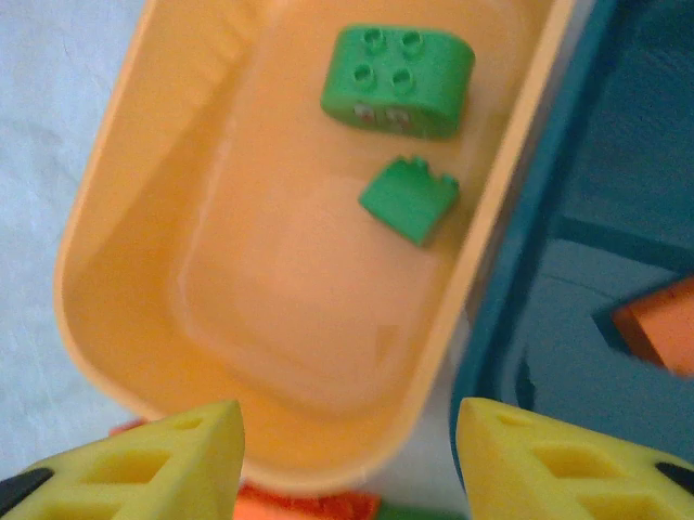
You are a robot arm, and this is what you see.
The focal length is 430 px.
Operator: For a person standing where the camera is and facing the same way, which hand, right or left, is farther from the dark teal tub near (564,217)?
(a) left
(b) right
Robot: (a)
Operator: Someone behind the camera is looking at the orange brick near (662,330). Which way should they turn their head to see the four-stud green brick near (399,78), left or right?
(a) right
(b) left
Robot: (b)
